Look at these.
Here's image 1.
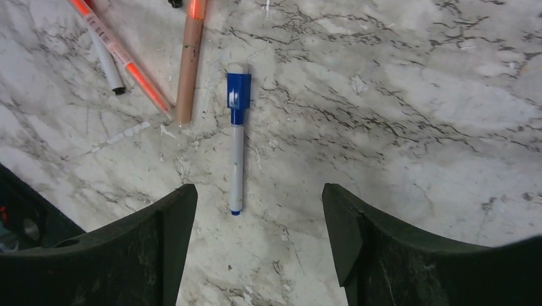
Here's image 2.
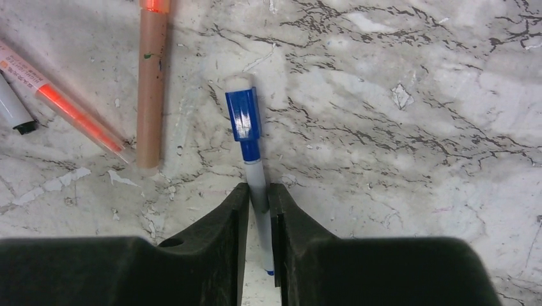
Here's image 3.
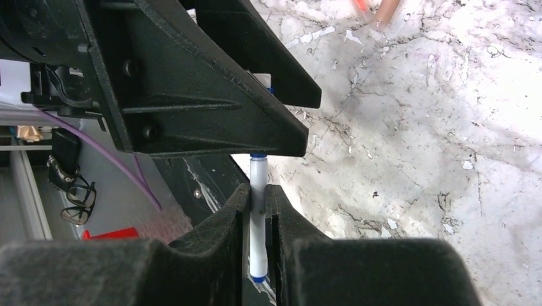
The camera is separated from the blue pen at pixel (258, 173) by 147mm.
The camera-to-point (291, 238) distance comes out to 77mm.
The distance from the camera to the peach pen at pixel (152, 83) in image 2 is 130mm.
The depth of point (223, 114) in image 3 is 122mm.
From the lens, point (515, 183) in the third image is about 166mm away.
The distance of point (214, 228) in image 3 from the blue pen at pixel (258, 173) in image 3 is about 63mm.
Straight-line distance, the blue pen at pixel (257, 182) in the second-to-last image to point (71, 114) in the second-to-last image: 99mm.
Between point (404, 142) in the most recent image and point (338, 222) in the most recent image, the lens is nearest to point (404, 142) in the most recent image.
